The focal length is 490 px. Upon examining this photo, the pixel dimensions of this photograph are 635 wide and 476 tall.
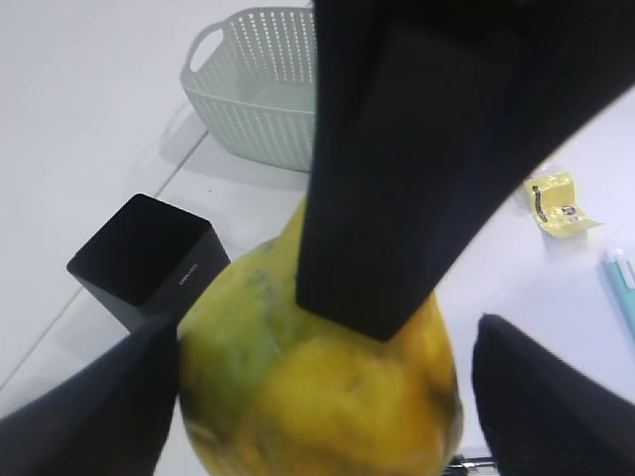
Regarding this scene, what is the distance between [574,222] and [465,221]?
1.284 ft

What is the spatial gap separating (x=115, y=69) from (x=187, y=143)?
0.20m

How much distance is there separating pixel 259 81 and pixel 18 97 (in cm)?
33.6

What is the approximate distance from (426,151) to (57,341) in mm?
439

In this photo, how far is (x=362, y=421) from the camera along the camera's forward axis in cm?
8.8

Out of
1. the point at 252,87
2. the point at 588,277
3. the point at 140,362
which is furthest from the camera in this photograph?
the point at 252,87

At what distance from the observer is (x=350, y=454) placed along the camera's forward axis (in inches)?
3.47

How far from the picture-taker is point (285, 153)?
469 mm

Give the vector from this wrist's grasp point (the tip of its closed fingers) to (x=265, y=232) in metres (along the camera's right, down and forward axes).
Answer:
(-0.052, -0.022, 0.336)

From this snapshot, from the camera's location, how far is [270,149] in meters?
0.47

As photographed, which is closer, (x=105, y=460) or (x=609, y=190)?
(x=105, y=460)

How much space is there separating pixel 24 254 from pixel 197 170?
0.19 metres

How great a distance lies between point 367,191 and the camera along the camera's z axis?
70mm

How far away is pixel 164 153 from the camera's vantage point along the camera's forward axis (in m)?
0.55

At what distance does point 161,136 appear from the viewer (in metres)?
0.56

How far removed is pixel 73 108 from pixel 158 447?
0.61 metres

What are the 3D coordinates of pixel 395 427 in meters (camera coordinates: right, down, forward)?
(0.014, 0.038, 0.090)

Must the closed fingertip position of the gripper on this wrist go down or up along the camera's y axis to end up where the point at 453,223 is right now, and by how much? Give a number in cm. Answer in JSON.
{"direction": "up", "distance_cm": 3.2}

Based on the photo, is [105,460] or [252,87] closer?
[105,460]

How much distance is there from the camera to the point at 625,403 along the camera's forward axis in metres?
0.08

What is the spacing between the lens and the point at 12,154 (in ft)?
1.90

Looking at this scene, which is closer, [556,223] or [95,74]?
[556,223]

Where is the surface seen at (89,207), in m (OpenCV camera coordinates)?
(-0.236, -0.015, 0.509)

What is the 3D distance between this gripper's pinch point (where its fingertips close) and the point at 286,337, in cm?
2.8

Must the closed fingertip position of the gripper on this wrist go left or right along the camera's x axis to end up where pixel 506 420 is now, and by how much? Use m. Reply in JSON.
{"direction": "right", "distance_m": 0.037}

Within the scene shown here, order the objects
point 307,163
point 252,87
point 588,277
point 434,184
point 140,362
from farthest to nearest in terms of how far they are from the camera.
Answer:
point 252,87 > point 307,163 > point 588,277 > point 140,362 > point 434,184

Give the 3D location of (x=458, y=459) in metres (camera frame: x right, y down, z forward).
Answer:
(0.089, 0.151, 0.313)
